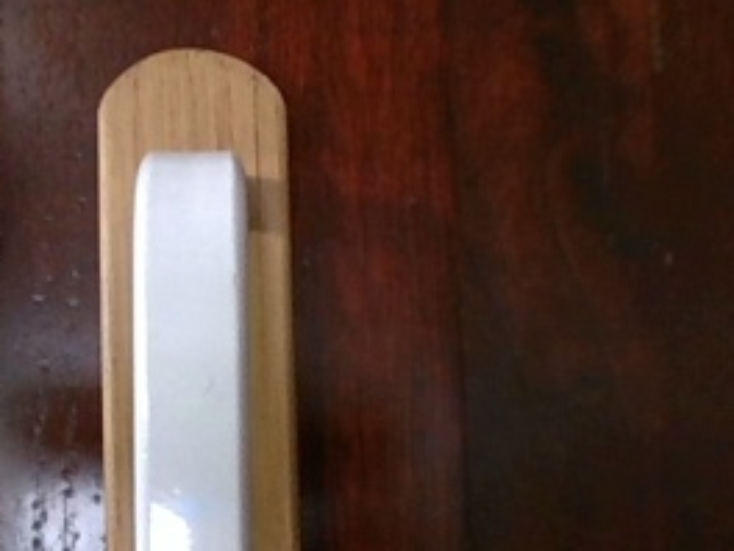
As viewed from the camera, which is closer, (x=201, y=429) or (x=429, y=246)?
(x=201, y=429)

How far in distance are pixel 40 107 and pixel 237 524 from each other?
0.261 ft

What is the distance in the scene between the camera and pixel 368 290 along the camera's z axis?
0.567 feet

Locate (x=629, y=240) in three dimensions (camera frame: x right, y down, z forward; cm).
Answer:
(5.7, -0.7, 24.3)

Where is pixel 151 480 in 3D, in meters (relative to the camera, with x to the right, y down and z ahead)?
(-0.027, 0.026, 0.131)

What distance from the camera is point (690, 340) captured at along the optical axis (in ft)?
0.792

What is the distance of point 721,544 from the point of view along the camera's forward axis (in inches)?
9.31

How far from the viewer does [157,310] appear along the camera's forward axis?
0.446 ft

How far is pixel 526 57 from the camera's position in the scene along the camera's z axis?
0.247 metres

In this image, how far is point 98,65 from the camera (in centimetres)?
17.4

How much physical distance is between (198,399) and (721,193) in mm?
153

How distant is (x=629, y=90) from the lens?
24.7cm

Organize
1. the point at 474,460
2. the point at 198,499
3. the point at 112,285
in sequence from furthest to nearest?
the point at 474,460
the point at 112,285
the point at 198,499

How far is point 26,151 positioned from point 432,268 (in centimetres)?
6.8

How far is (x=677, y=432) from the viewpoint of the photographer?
0.239 metres

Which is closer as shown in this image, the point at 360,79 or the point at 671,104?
the point at 360,79
